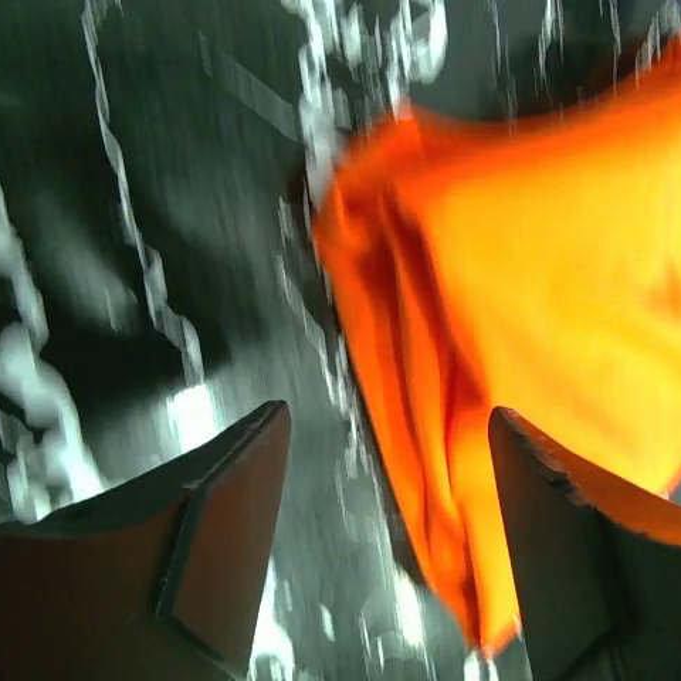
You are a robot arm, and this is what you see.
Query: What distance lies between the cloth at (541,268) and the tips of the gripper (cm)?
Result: 7.2
